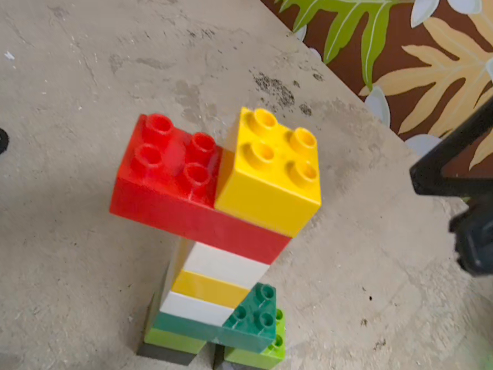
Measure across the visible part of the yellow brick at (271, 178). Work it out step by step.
True size ~ 3.5 cm
Endpoints: (254, 224), (291, 130)
Size in pixels = sqrt((291 - 254)**2 + (224 - 130)**2) = 101 px
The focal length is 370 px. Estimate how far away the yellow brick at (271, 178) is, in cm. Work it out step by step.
Depth = focal length * true size / size in pixels = 370 * 3.5 / 101 = 12.8 cm
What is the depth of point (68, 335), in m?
0.209
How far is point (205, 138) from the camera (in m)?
0.136
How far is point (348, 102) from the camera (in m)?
0.539
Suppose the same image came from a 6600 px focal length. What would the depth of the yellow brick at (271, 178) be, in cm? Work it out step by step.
Depth = focal length * true size / size in pixels = 6600 * 3.5 / 101 = 228.7 cm
